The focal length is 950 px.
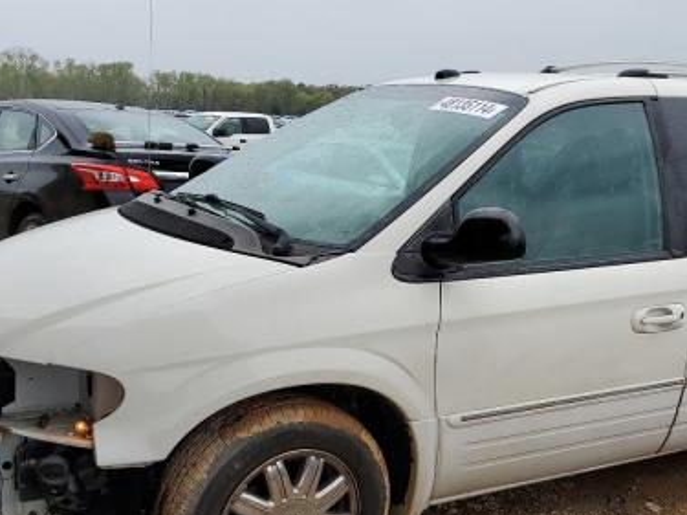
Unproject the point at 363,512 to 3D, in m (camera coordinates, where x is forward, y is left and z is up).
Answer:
(2.96, -0.06, -0.80)

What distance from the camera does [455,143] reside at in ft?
10.6

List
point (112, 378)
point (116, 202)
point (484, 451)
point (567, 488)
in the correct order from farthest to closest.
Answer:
1. point (116, 202)
2. point (567, 488)
3. point (484, 451)
4. point (112, 378)

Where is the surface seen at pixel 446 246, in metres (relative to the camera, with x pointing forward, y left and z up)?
(2.92, -0.32, 0.03)

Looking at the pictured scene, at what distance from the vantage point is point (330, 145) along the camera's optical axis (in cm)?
366

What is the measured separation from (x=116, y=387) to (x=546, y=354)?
1394mm

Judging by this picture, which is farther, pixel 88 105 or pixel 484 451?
pixel 88 105

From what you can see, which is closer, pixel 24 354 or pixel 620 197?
pixel 24 354

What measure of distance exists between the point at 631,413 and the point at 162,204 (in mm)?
1906

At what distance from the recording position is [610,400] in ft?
11.0

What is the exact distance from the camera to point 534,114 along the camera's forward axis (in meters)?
3.26

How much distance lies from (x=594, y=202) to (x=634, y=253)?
241mm

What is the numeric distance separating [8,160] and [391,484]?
5.70 meters

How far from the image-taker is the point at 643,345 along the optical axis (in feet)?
11.0

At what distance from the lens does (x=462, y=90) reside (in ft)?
11.8

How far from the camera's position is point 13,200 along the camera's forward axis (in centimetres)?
765

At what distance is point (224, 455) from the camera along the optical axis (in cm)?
272

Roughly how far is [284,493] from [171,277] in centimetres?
72

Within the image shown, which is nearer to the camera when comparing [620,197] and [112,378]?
[112,378]

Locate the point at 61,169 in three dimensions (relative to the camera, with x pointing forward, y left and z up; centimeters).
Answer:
(733, 207, 64)

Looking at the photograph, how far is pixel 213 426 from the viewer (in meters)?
2.77

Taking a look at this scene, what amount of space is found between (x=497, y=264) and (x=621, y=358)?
63 cm

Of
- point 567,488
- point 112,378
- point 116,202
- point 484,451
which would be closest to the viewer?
point 112,378
